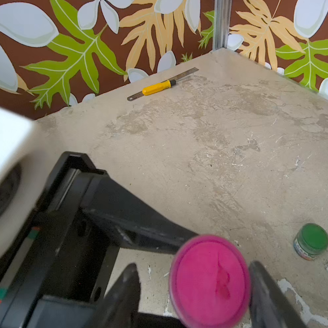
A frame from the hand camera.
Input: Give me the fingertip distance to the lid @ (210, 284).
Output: Around 1.0 centimetres, I'd say.
